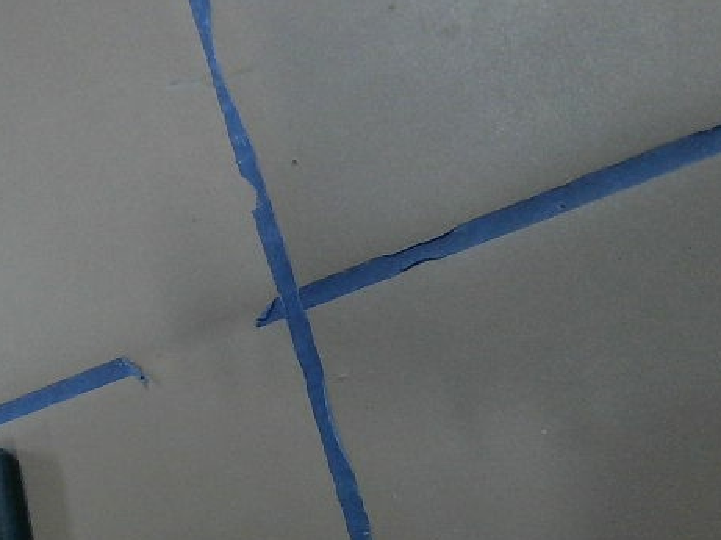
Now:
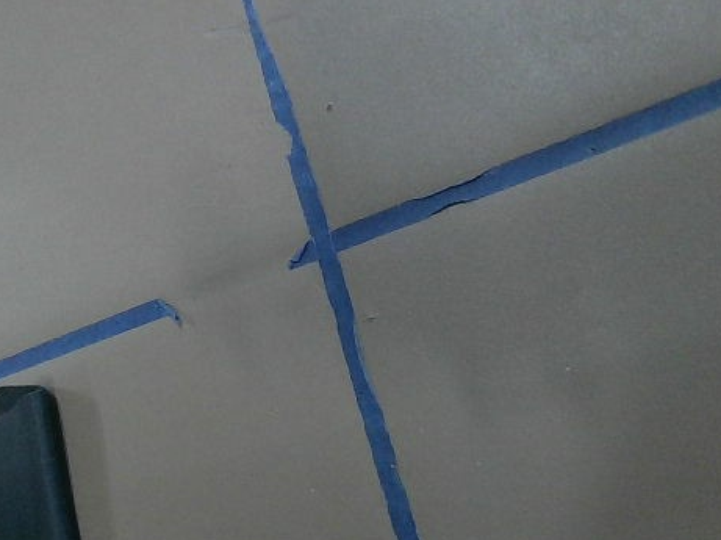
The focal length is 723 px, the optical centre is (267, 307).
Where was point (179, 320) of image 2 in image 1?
[144, 379]
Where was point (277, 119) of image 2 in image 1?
[242, 173]
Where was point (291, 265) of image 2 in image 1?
[258, 323]
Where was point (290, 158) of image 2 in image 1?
[255, 213]
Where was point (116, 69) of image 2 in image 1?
[78, 121]
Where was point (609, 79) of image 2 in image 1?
[576, 134]
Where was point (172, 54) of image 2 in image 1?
[135, 106]
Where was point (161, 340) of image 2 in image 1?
[126, 400]
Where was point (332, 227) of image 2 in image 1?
[299, 284]
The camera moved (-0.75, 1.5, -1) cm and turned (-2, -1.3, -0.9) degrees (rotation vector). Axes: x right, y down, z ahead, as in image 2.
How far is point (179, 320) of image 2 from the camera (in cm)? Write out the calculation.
Same point in image 1: (144, 379)
Lens distortion: small
With the camera's turn undone = (144, 379) rotated by (2, 1.3, 0.9) degrees = (160, 352)
Disparity in y = 352 - 320 = 32 px
Pixels from centre = 352 - 307 = 45 px
Depth = (focal length * move down - pixels from centre * move ahead) / disparity = (723 * 1.5 - 45 * (-1)) / 32 = (1084.5 - (-45)) / 32 = 1129.5 / 32 = 35.3 cm
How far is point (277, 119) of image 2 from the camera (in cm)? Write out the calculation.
Same point in image 1: (242, 173)
Lens distortion: small
With the camera's turn undone = (242, 173) rotated by (2, 1.3, 0.9) degrees = (261, 147)
Disparity in y = 147 - 119 = 28 px
Pixels from centre = 147 - 307 = -160 px
Depth = (focal length * move down - pixels from centre * move ahead) / disparity = (723 * 1.5 - (-160) * (-1)) / 28 = (1084.5 - 160) / 28 = 924.5 / 28 = 33.0 cm
